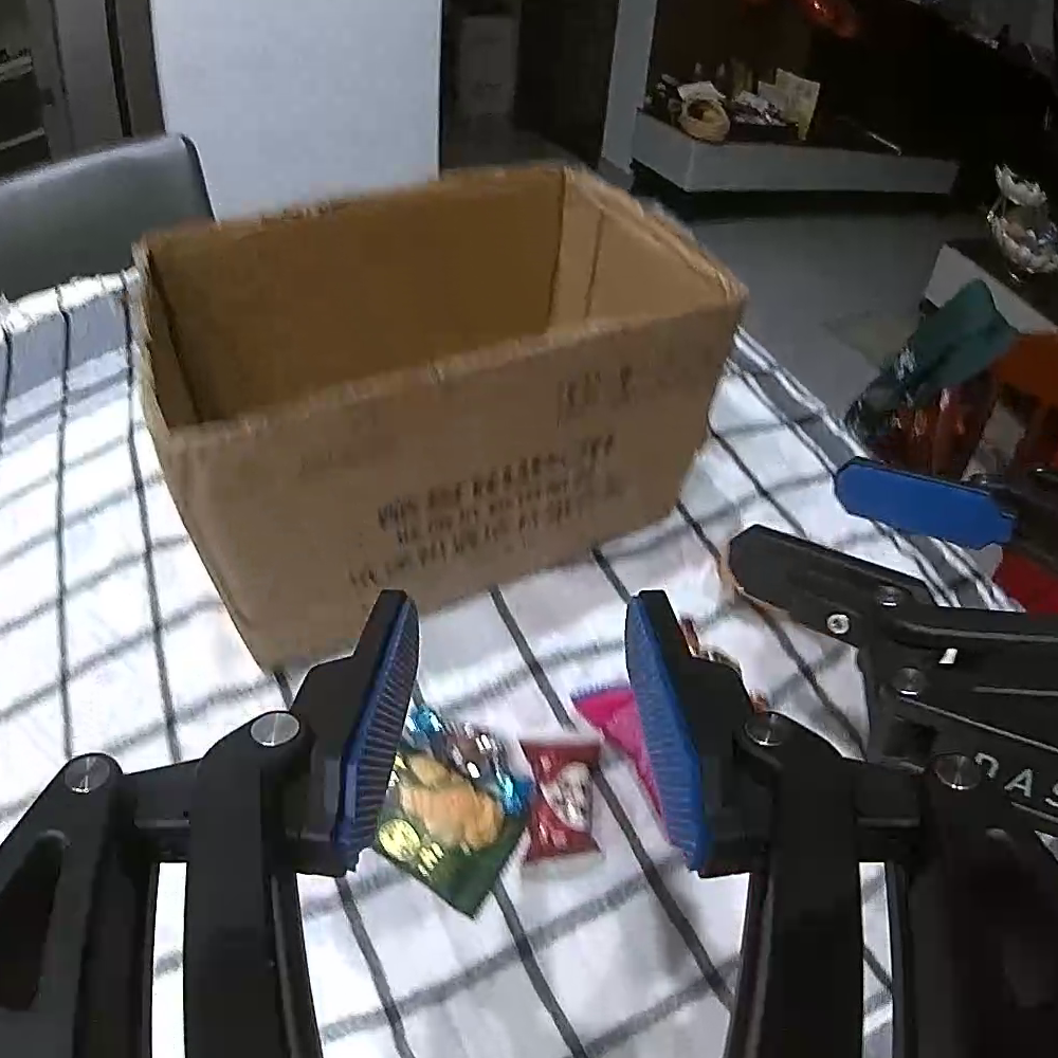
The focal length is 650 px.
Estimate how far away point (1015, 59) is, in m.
2.518
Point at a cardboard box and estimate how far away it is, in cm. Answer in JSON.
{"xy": [450, 385], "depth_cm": 20.6}
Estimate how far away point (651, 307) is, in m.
0.321
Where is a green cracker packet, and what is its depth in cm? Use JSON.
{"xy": [443, 828], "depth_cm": 22.2}
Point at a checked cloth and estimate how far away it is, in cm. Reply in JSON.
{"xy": [32, 609], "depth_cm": 27.7}
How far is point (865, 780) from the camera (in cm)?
6.5
